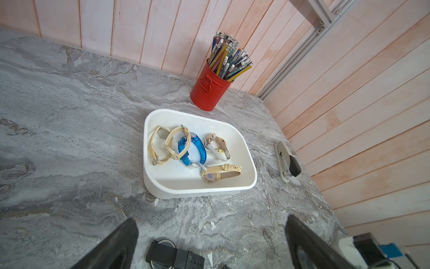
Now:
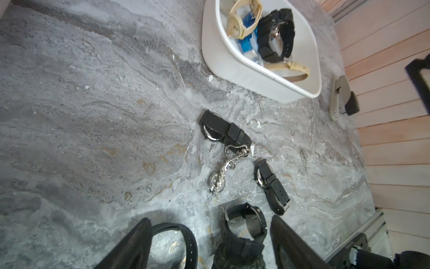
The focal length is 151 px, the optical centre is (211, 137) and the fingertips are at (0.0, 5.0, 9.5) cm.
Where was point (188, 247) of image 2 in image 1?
out of view
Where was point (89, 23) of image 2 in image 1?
[27, 207]
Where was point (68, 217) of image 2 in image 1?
out of view
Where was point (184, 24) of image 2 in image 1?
[127, 163]
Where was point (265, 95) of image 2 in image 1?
[212, 195]
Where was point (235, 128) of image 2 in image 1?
[182, 253]
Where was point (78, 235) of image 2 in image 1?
out of view
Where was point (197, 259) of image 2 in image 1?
out of view
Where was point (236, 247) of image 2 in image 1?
out of view
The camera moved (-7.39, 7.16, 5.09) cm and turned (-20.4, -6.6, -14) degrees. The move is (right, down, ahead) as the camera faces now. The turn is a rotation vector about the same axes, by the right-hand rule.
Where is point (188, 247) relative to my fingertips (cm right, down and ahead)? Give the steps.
In image 1: out of view, so can't triangulate
Depth by eye ≈ 17.6 cm
Right of the camera ≈ -2.7 cm
Down from the camera ≈ 12.0 cm
Offset = (right, down, depth) - fingertips = (-2.7, 12.0, 17.6) - (0.0, 5.0, 9.5) = (-2.7, 7.0, 8.1) cm
Between the fingers? no
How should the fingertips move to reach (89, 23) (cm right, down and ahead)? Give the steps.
In image 1: (27, 207)
Lens distortion: small, but non-square pixels can throw off triangulation
Depth by eye ≈ 16.7 cm
Right of the camera ≈ -13.5 cm
Down from the camera ≈ -11.9 cm
Offset = (right, down, depth) - fingertips = (-13.5, -11.9, 16.7) - (0.0, 5.0, 9.5) = (-13.5, -16.9, 7.2) cm
Between the fingers? no
